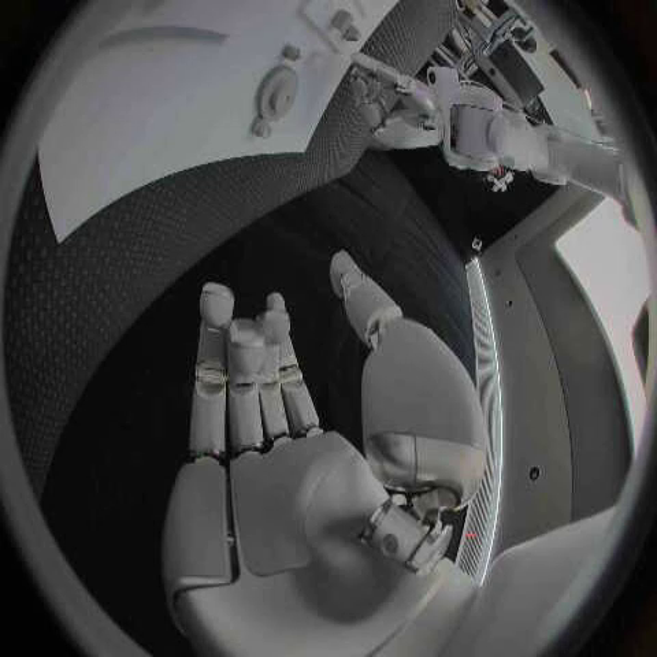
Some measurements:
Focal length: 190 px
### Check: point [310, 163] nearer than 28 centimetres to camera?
nope

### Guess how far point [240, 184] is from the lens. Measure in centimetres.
Around 23.3 centimetres.

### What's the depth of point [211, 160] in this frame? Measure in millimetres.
Depth: 155 millimetres.

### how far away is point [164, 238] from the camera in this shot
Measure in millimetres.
Estimated at 168 millimetres.

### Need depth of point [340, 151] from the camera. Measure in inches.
That's 17.9 inches.

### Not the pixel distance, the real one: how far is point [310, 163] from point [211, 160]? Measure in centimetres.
The distance is about 28.7 centimetres.

